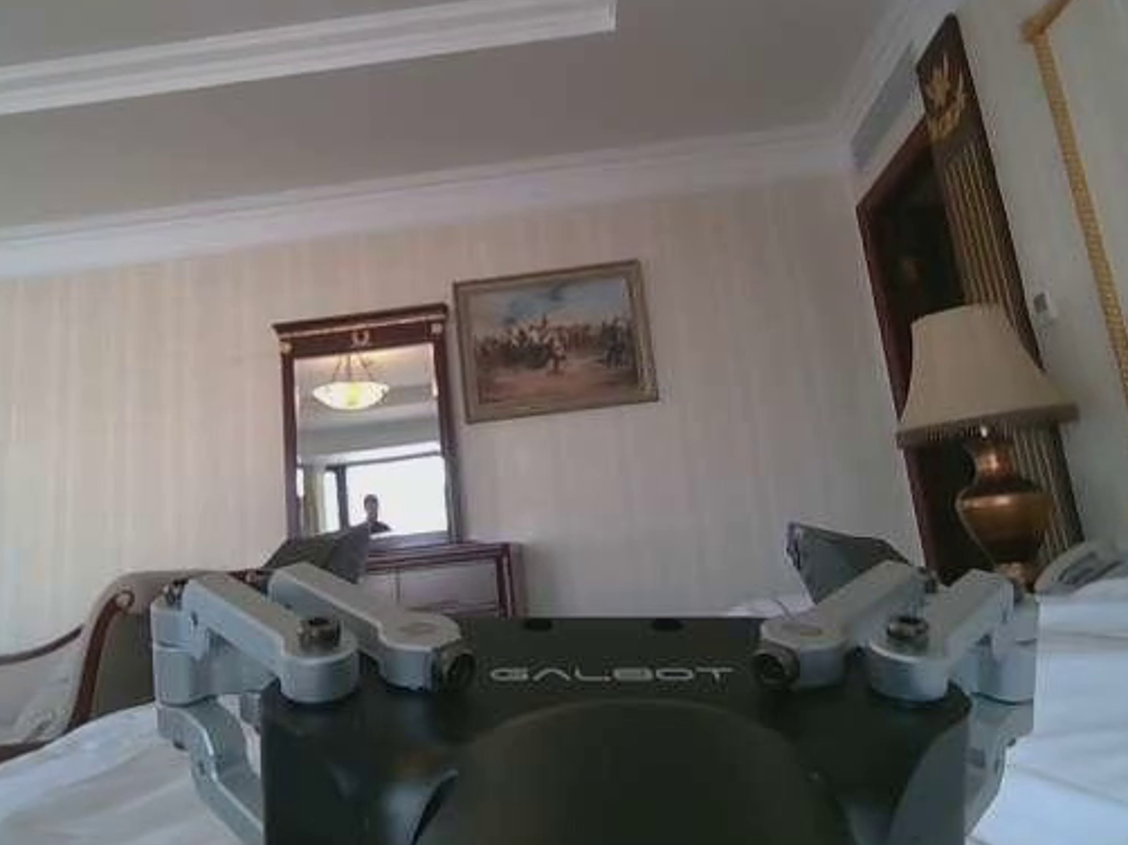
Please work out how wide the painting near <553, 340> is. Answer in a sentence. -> The real-world width of the painting near <553, 340> is close to 0.79 meters.
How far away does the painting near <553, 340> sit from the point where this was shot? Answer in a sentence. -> The image puts the painting near <553, 340> at a depth of 3.67 meters.
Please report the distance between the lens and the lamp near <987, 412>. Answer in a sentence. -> From the viewpoint of this photo, the lamp near <987, 412> is 2.08 meters away.
